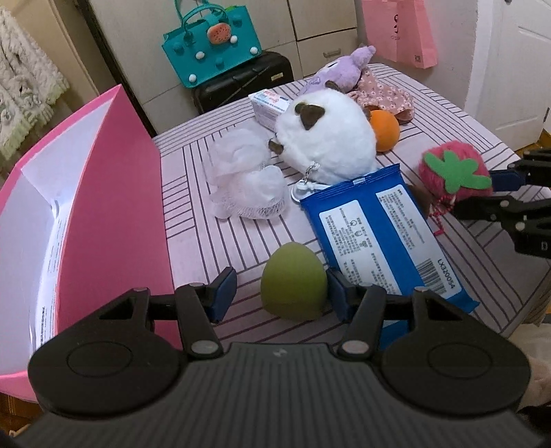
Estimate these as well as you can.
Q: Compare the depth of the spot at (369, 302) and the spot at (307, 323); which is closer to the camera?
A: the spot at (369, 302)
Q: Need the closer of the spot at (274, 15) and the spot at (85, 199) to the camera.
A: the spot at (85, 199)
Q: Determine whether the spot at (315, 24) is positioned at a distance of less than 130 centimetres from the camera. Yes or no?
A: yes
